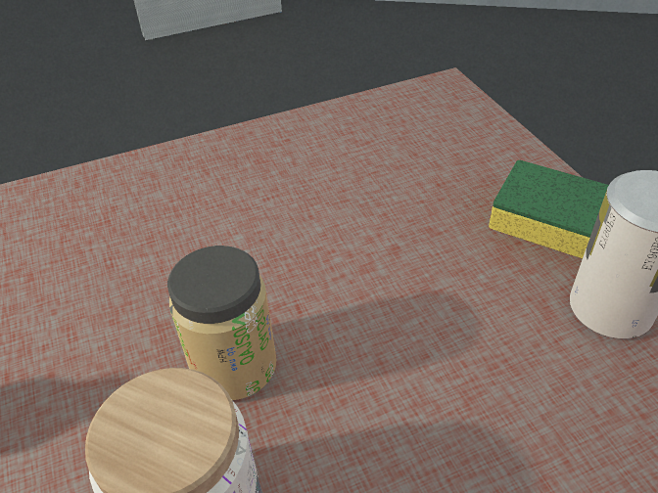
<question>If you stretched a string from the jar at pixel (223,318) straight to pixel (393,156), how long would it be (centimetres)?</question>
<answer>33.4</answer>
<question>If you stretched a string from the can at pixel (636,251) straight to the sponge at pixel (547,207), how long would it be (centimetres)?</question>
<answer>13.6</answer>
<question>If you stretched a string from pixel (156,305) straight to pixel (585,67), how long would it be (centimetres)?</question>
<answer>241.0</answer>
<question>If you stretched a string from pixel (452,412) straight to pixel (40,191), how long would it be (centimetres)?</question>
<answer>46.5</answer>
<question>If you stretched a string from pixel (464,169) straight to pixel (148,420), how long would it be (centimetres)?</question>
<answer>43.4</answer>
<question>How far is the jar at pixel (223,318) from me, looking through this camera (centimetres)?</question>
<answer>40.6</answer>
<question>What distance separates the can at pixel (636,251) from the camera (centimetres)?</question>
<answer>43.3</answer>
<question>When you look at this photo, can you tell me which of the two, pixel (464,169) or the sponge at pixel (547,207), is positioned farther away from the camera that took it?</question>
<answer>pixel (464,169)</answer>
